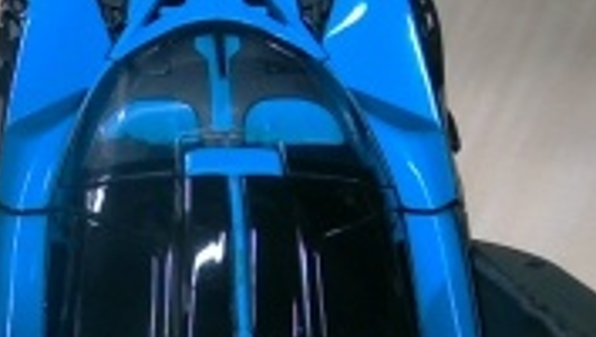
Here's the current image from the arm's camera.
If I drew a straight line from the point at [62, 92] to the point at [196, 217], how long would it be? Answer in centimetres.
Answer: 2.8 centimetres.
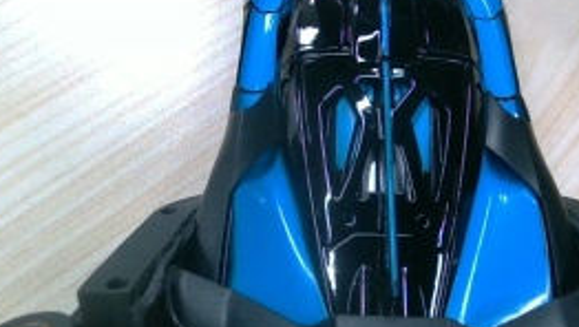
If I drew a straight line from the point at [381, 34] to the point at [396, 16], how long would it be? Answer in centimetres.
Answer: 0.5 centimetres.
